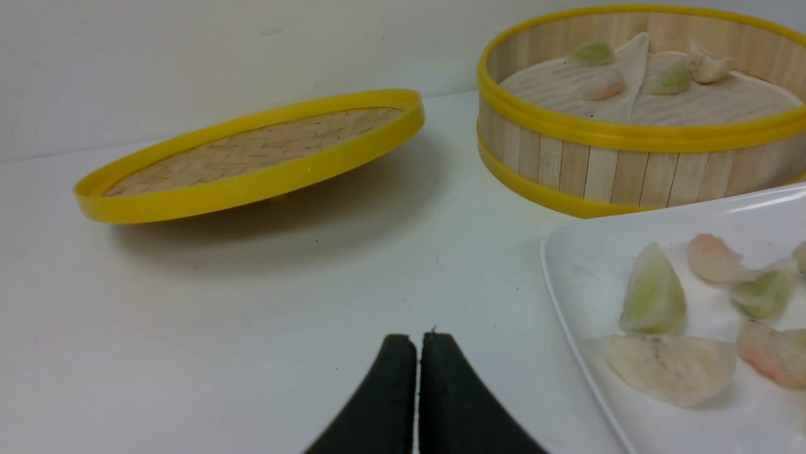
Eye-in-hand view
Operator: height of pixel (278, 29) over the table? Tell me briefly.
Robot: Pixel (278, 29) is 3.6 in above the table.
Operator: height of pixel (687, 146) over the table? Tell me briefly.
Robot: Relative to the table, the height of pixel (687, 146) is 2.5 in.
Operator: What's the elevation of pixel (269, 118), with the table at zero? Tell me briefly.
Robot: Relative to the table, the height of pixel (269, 118) is 0.6 in.
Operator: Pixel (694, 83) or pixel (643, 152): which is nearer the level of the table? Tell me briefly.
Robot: The one that's lower is pixel (694, 83).
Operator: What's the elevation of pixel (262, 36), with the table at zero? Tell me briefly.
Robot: Pixel (262, 36) is 3.5 in above the table.
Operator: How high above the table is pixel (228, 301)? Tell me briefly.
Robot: Measured up from the table, pixel (228, 301) is at 0.0 in.
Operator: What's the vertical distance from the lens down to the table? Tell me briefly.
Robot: The lens's height over the table is 9.7 in.
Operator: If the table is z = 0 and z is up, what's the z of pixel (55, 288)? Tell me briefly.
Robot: Relative to the table, the height of pixel (55, 288) is 0.0 in.
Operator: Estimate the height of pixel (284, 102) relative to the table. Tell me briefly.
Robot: Pixel (284, 102) is 0.7 in above the table.
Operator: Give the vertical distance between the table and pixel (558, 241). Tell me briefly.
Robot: Relative to the table, the height of pixel (558, 241) is 0.8 in.
